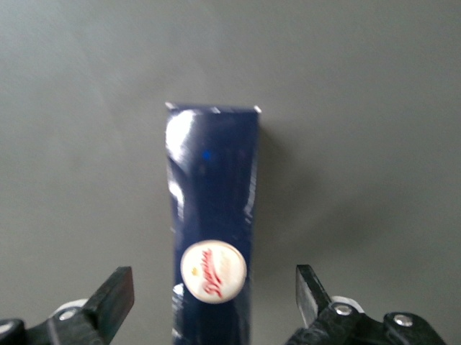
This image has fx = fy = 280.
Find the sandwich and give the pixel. I can't find the sandwich in this picture.
Point to a round white sticker, then give the depth in cm. [212, 270], 14 cm
